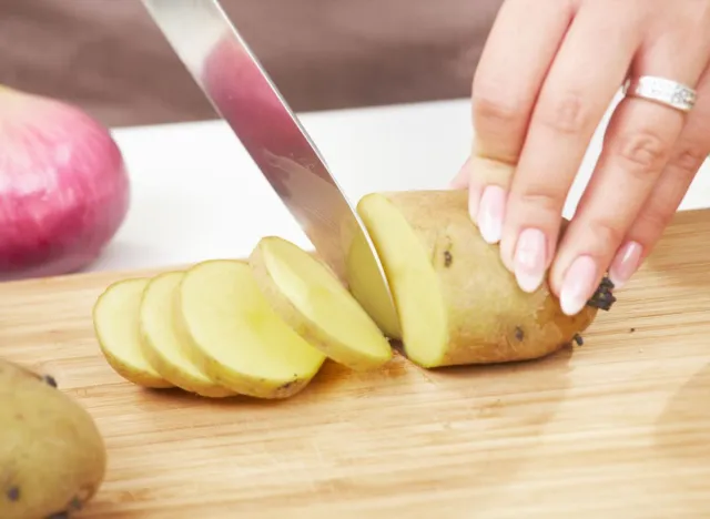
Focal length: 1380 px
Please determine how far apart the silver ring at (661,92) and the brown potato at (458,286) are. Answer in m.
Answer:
0.076 metres
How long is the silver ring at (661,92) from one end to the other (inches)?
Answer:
0.8 inches
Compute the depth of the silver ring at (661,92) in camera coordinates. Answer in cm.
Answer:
37.1 centimetres
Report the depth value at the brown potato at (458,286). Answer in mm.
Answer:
382 millimetres
